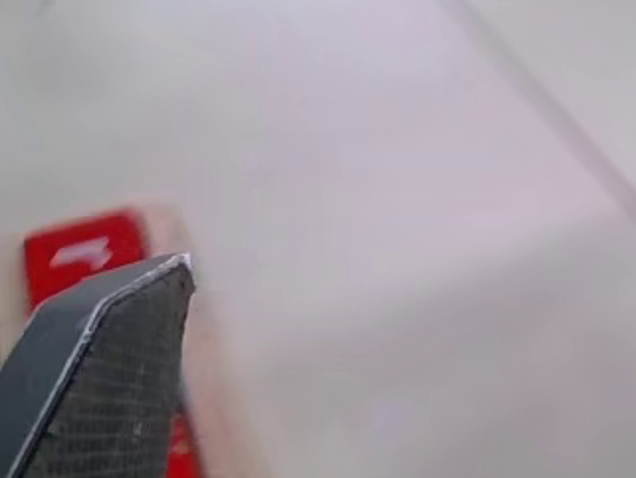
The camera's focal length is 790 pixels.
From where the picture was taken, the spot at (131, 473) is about 7.8 centimeters away.
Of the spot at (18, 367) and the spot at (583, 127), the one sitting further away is the spot at (583, 127).
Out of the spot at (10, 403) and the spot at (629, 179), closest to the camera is the spot at (10, 403).
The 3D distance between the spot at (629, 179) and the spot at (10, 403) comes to 19.9 centimeters.
